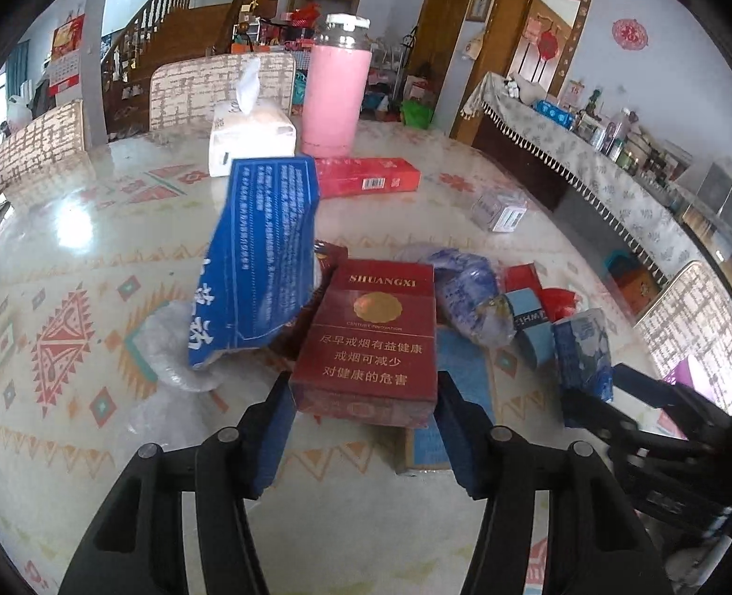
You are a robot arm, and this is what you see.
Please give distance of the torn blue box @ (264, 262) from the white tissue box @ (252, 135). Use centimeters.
~20.7 centimeters
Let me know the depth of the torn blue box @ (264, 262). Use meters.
~0.118 meters
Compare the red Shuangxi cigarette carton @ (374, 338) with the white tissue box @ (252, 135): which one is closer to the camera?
the red Shuangxi cigarette carton
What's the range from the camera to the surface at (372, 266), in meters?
~0.156 meters
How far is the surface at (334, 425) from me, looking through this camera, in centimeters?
~13.5 centimeters
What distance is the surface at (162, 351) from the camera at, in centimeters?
~10.8 centimeters
